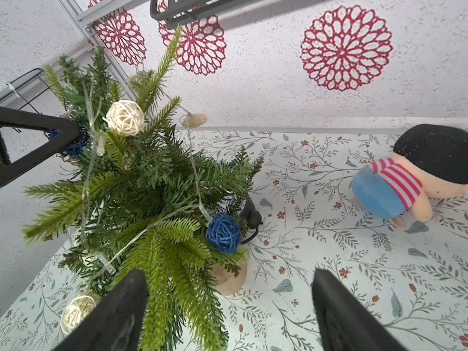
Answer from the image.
[request] Does `assert z(the striped plush doll at (421, 178)) >= z(the blue ball at (223, 233))` pass, with z the distance along the camera's optical axis?
[reply] Yes.
[request] If the image were rotated 180 degrees, which side of the striped plush doll at (421, 178) would the blue ball at (223, 233) be on, right or left?
[reply] Right.
[request] If the photo were rotated 90 degrees clockwise, which would be further left: the striped plush doll at (421, 178) or the blue ball at (223, 233)?
[reply] The blue ball.
[request] Advising a photographer using on-camera flash on two matching objects: which risks being underexposed, the blue ball at (223, 233) or the striped plush doll at (421, 178)?
[reply] The striped plush doll.
[request] Compared with panning right, does panning the camera left carry less or more chance of the striped plush doll at (421, 178) blocking the middle of the view?
[reply] Less.
